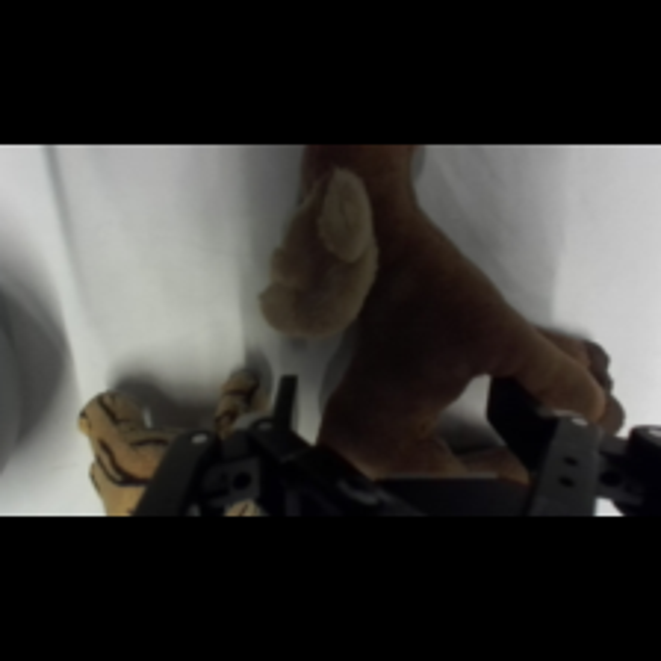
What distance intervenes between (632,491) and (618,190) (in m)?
0.14

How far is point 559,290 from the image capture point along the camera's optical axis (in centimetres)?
18.1

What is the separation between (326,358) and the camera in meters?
0.19

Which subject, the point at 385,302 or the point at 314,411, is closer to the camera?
the point at 385,302

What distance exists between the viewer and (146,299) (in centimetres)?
17.8

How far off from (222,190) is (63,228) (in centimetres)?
7.8

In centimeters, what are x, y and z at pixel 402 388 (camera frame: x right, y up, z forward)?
(2.8, -2.1, 14.0)

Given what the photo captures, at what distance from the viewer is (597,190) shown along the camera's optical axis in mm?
169

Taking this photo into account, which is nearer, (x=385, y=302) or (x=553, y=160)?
(x=385, y=302)

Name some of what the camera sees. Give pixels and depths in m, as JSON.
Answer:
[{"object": "deer", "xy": [429, 326], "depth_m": 0.131}]

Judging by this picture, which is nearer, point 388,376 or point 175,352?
point 388,376

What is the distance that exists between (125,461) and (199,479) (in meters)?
0.07

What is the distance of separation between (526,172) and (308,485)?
0.17m

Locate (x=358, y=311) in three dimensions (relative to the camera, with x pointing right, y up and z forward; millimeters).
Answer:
(10, 9, 133)

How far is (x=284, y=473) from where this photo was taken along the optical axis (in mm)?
90

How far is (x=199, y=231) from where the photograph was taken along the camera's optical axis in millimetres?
170

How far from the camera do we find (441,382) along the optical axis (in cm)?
13.5

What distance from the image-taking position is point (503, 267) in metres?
0.18
